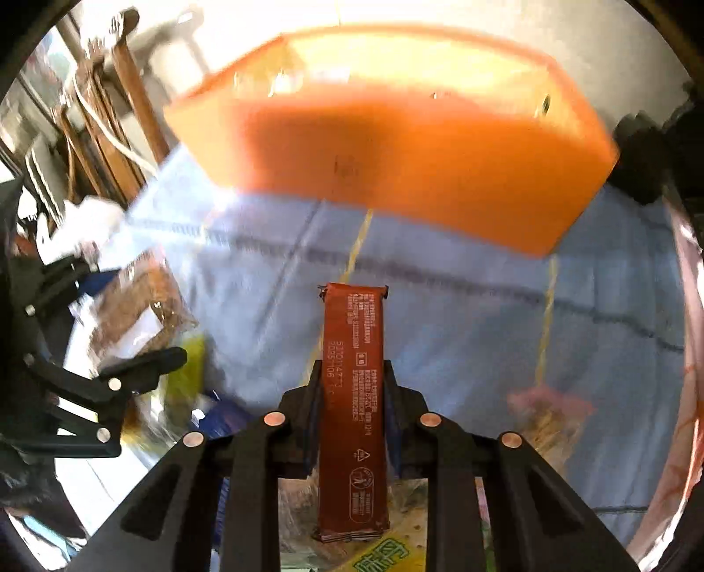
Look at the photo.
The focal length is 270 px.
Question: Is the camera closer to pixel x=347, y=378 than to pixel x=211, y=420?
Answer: yes

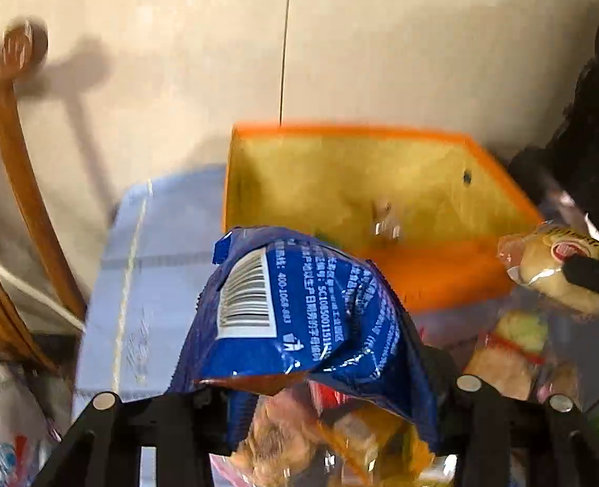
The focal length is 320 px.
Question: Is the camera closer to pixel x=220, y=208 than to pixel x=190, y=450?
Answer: no

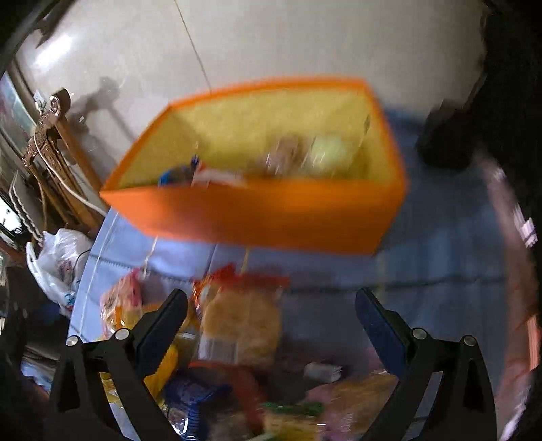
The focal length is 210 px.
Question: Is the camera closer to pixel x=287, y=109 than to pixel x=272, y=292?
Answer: no

